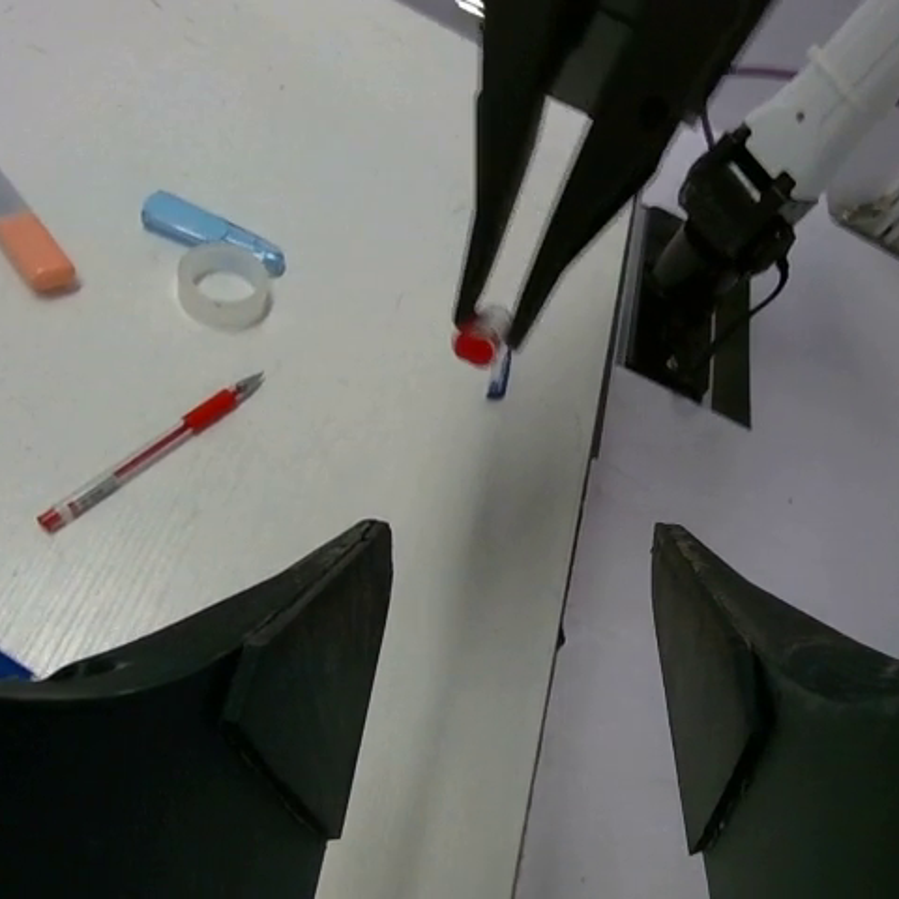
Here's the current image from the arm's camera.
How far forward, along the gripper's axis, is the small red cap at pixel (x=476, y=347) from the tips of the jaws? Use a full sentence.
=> The remaining forward travel before the fingers are even with the small red cap at pixel (x=476, y=347) is 6.7 centimeters.
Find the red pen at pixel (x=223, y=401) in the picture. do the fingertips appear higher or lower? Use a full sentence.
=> The fingertips are lower in the picture.
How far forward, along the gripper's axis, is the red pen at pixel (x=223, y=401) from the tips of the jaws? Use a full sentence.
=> The remaining forward travel before the fingers are even with the red pen at pixel (x=223, y=401) is 19.8 centimeters.
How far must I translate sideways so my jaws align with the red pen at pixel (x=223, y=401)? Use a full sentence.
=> To be in line with the red pen at pixel (x=223, y=401), the fingertips should slide 17.4 centimeters left.
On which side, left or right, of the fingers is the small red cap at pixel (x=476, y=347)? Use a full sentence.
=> Horizontally, the small red cap at pixel (x=476, y=347) is offset from the gripper to the left.
